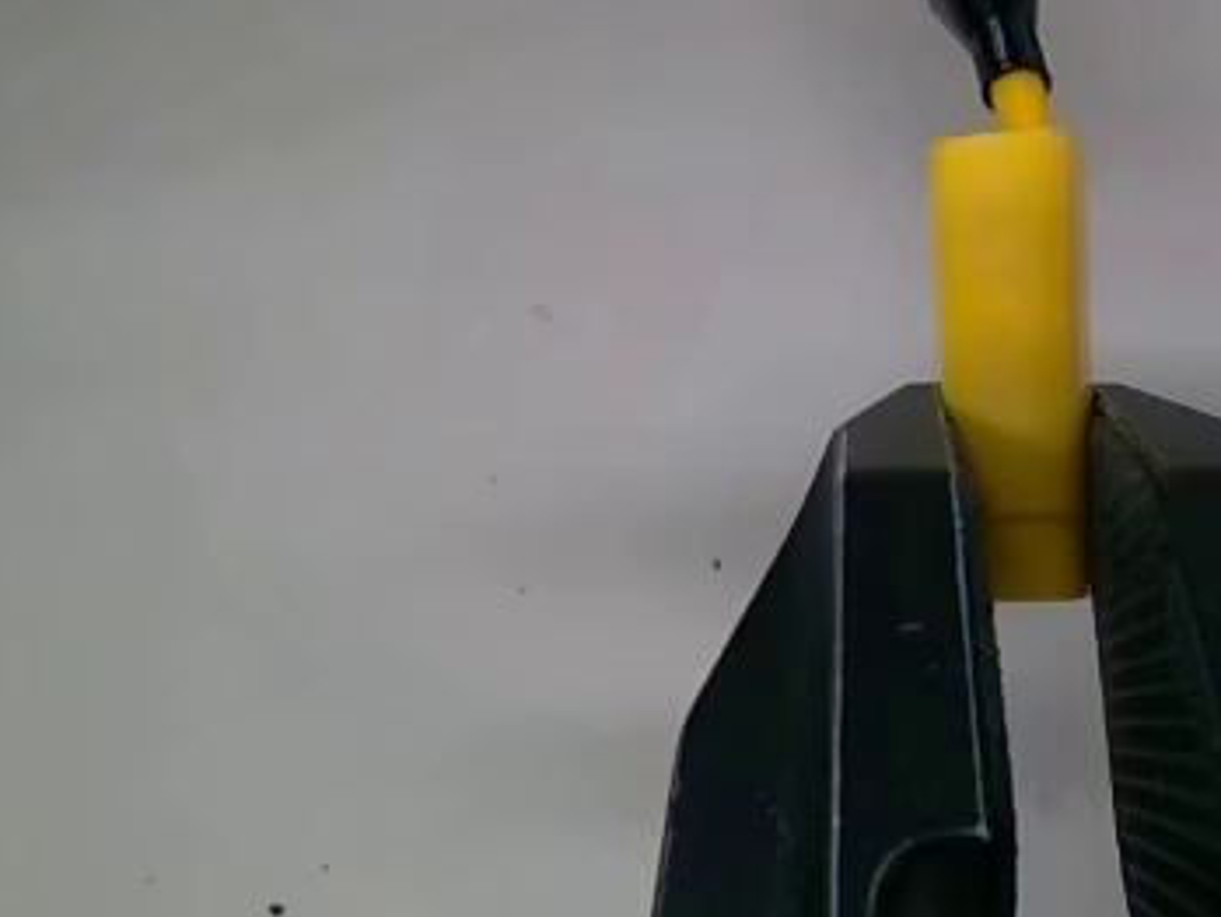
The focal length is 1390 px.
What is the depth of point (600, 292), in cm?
22.9
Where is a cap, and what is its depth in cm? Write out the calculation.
Location: (1005, 302)
Edge pixels: (1004, 75), (1019, 600)
Span in pixels = sqrt((1019 - 1004)^2 + (600 - 75)^2) = 525 px
True span ≈ 3.7 cm
Depth = focal length * true span / span in pixels = 1390 * 3.7 / 525 = 9.8 cm
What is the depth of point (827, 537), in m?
0.077
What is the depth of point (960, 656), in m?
0.066
